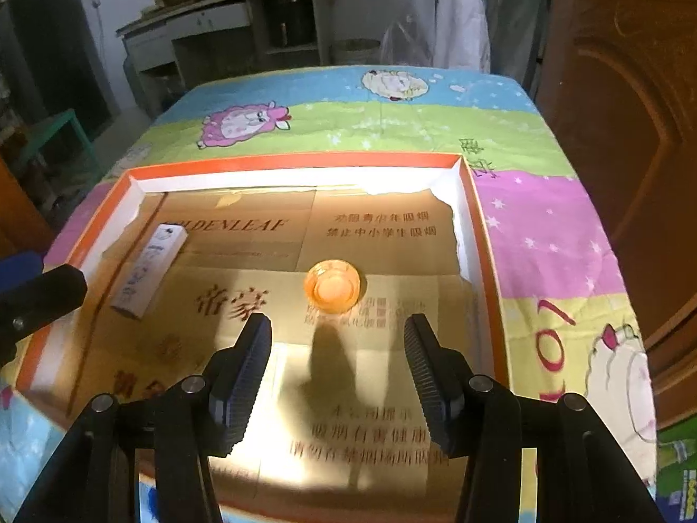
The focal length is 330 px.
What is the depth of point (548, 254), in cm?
19.7
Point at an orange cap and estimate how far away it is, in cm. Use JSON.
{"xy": [333, 285], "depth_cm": 18.0}
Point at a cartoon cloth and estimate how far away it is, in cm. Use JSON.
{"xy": [547, 244], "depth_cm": 20.3}
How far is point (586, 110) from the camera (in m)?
0.56
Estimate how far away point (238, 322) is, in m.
0.18
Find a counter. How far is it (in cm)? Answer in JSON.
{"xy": [220, 9], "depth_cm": 123.6}
